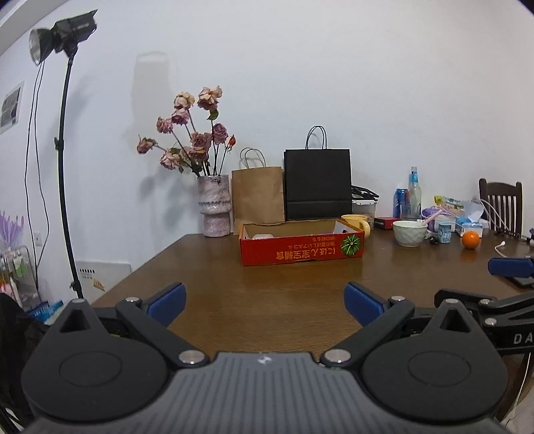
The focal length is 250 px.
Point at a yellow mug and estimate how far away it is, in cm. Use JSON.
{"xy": [354, 219], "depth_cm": 81.1}
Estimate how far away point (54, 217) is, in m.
1.093
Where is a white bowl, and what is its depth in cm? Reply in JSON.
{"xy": [410, 234], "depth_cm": 66.9}
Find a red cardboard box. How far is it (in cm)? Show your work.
Location: (310, 240)
Opposite edges: (240, 245), (364, 237)
Apparent size = √((364 − 240)² + (245 − 237)²) = 124 px
True size ≈ 32.6 cm
Depth = focal length × true size / apparent size = 250 × 32.6 / 124 = 65.7 cm
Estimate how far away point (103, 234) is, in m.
1.103
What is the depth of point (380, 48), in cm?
90.3
